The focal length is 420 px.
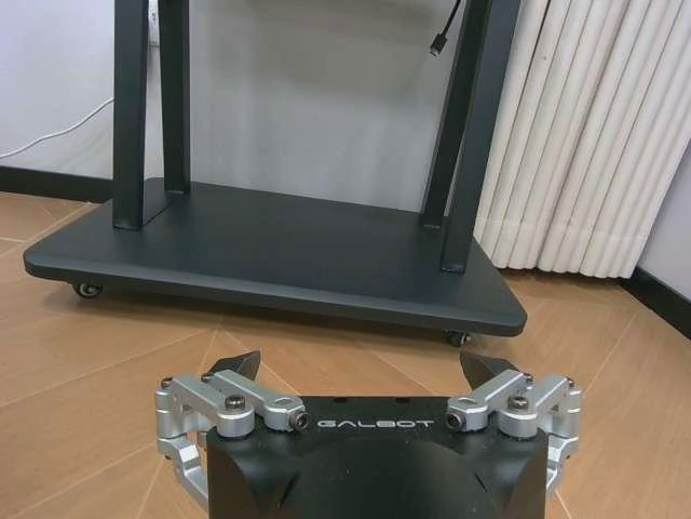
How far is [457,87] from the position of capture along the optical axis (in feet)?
2.465

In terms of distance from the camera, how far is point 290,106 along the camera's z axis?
0.886 meters

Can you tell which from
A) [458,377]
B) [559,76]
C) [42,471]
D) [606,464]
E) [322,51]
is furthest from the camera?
[322,51]

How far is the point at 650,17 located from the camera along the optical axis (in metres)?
0.698

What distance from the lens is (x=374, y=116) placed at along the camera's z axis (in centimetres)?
89.8

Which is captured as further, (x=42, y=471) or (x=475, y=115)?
(x=475, y=115)

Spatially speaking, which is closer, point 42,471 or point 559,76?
point 42,471

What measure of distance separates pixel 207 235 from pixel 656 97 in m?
0.823

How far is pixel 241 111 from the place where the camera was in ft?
2.915

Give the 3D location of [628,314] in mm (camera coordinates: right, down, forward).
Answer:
(571, 99, 829)

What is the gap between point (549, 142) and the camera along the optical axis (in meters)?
0.784

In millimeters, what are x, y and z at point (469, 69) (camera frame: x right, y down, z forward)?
(223, -337, 726)

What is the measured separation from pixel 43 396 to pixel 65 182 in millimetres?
654

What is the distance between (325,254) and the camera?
679 mm

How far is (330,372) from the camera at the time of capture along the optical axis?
0.553m

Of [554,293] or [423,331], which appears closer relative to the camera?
[423,331]

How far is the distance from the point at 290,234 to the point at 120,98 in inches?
12.67

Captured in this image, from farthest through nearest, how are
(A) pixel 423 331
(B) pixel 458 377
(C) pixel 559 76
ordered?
(C) pixel 559 76, (A) pixel 423 331, (B) pixel 458 377

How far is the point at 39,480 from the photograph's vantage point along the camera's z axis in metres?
0.368

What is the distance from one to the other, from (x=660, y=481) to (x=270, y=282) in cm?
51.0

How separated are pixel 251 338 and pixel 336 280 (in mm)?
145

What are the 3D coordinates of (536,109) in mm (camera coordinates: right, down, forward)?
(355, -280, 760)

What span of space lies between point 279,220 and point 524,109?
1.607 ft
